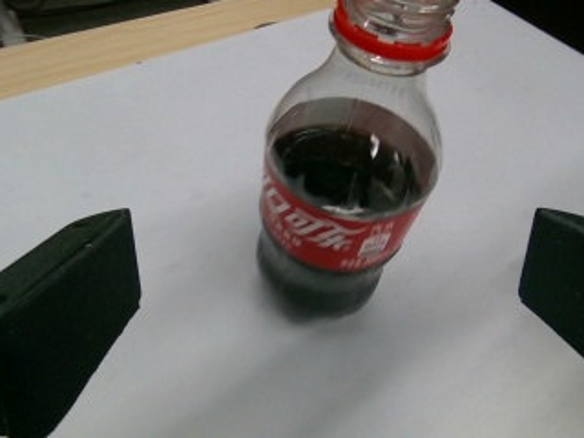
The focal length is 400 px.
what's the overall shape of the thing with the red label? Roughly cylindrical, narrowing at the neck
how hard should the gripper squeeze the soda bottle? Gently, thin plastic can buckle
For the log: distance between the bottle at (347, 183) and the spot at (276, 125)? 3.2 cm
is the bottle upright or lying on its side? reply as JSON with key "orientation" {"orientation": "upright"}
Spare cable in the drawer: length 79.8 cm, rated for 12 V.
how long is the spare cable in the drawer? The spare cable is 79.8 cm long.
